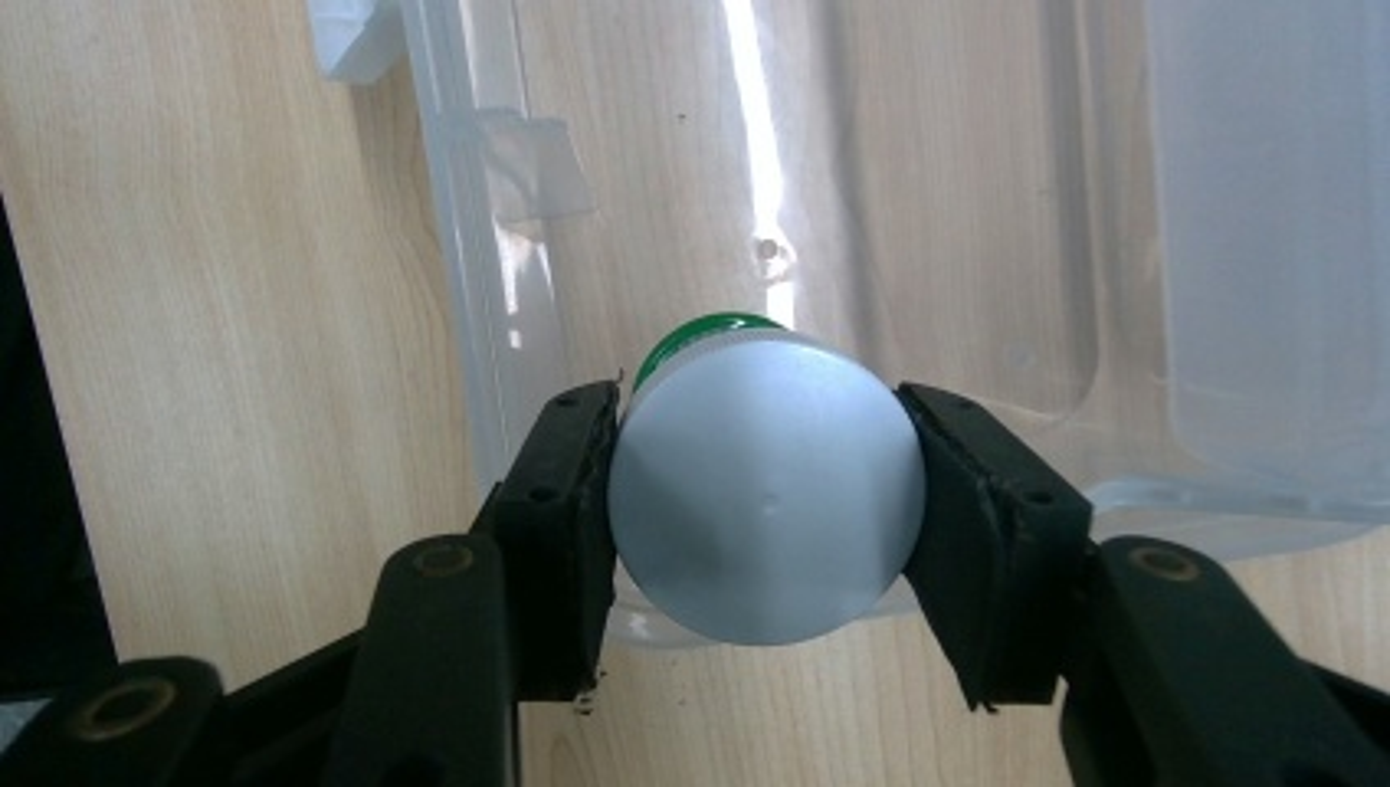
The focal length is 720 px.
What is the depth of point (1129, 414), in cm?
24.1
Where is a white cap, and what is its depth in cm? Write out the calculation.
Position in the image: (768, 477)
Edge pixels: (623, 420), (904, 561)
Apparent size = sqrt((904 - 623)^2 + (561 - 420)^2) = 314 px
Actual size ≈ 3.9 cm
Distance = focal length * actual size / apparent size = 720 * 3.9 / 314 = 8.9 cm
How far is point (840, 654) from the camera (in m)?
0.242
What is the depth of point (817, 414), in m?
0.084
